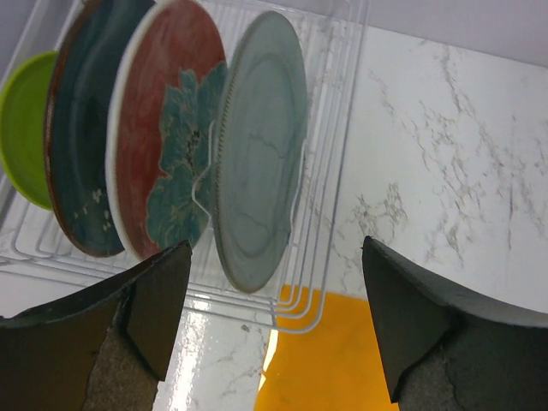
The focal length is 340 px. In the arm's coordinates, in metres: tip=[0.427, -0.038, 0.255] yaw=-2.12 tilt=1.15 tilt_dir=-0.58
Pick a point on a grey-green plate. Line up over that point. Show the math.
Grey-green plate: at (259, 132)
Spot straight below the gripper: (264, 273)
Error right in the image ~ -0.007 m
Error up in the image ~ 0.099 m
Image right, in the arm's axes = (cos(yaw), sin(yaw)) = (cos(-2.12), sin(-2.12)) = (-0.522, -0.853)
Image up, in the arm's axes = (-sin(yaw), cos(yaw)) = (0.853, -0.522)
Move = error right * image right + error up * image up = -0.007 * (-0.522, -0.853) + 0.099 * (0.853, -0.522) = (0.088, -0.046) m
Goal = tip + move = (0.427, -0.038) + (0.088, -0.046) = (0.515, -0.084) m
Length of the move = sqrt(0.088**2 + (-0.046)**2) = 0.099 m
Lined up before the move (within 0.02 m)? 0.099 >= 0.02, so no
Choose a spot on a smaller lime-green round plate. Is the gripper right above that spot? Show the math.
Smaller lime-green round plate: at (23, 96)
Spot straight below the gripper: (264, 273)
Error right in the image ~ -0.197 m
Error up in the image ~ 0.135 m
Image right, in the arm's axes = (cos(yaw), sin(yaw)) = (cos(-2.12), sin(-2.12)) = (-0.522, -0.853)
Image up, in the arm's axes = (-sin(yaw), cos(yaw)) = (0.853, -0.522)
Move = error right * image right + error up * image up = -0.197 * (-0.522, -0.853) + 0.135 * (0.853, -0.522) = (0.218, 0.098) m
Goal = tip + move = (0.427, -0.038) + (0.218, 0.098) = (0.645, 0.060) m
Length of the move = sqrt(0.218**2 + 0.098**2) = 0.239 m
Lined up (within 0.02 m)? 0.239 >= 0.02, so no
